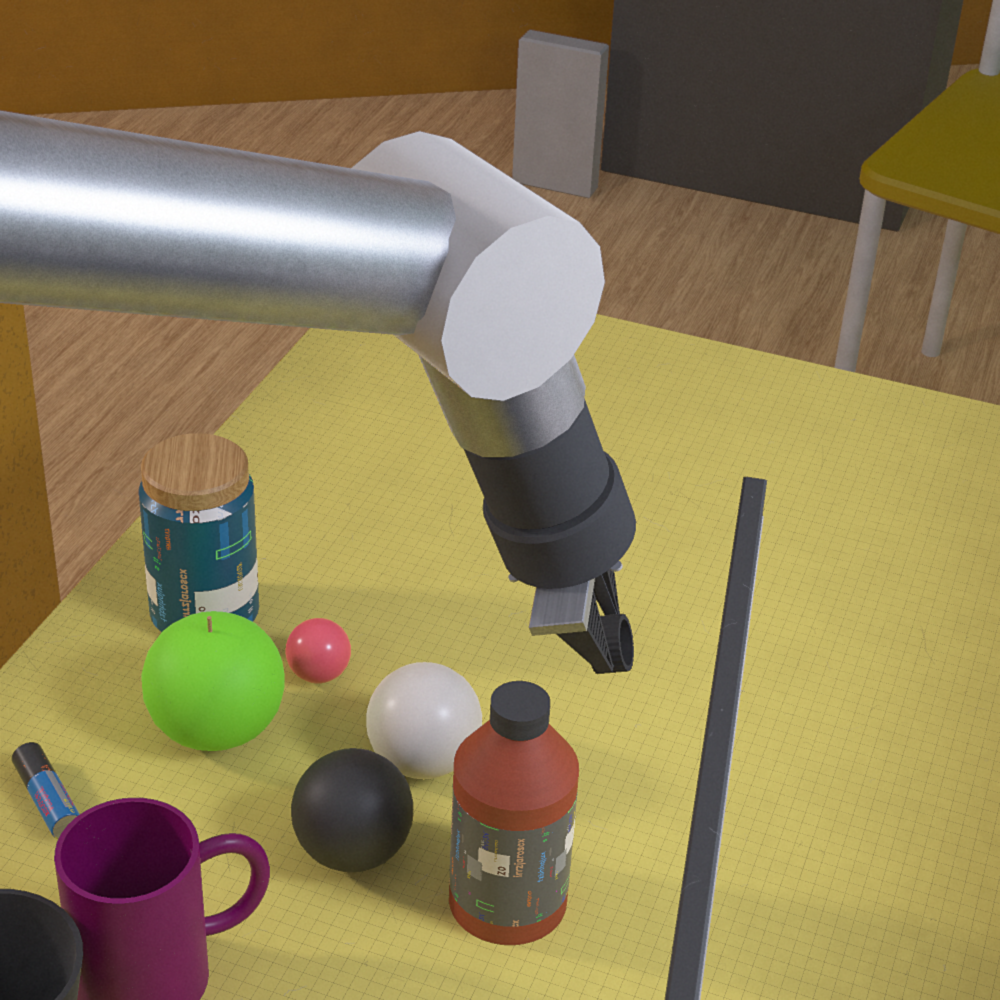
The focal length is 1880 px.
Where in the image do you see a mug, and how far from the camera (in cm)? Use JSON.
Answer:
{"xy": [155, 924], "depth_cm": 90.1}

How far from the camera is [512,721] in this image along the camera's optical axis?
0.925 metres

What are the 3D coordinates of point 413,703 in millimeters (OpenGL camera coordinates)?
(-48, -114, -1054)

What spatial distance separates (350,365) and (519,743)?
0.573 m

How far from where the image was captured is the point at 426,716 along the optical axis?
1052mm

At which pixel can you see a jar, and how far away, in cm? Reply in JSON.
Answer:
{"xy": [198, 529], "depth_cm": 112.0}

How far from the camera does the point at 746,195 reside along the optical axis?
3.267 meters

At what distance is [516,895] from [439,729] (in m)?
0.118

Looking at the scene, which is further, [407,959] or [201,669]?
[201,669]

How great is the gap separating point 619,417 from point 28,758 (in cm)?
53.3

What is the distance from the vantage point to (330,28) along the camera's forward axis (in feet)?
11.351

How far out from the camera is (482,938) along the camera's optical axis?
0.998 m

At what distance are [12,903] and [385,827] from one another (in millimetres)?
197

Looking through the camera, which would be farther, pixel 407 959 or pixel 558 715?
pixel 558 715

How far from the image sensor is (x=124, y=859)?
96.1cm

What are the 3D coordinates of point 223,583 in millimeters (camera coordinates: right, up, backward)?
(-169, -51, -1150)

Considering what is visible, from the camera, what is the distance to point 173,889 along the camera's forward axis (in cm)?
89.6

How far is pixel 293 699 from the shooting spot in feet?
3.751

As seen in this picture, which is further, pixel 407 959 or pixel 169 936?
pixel 407 959
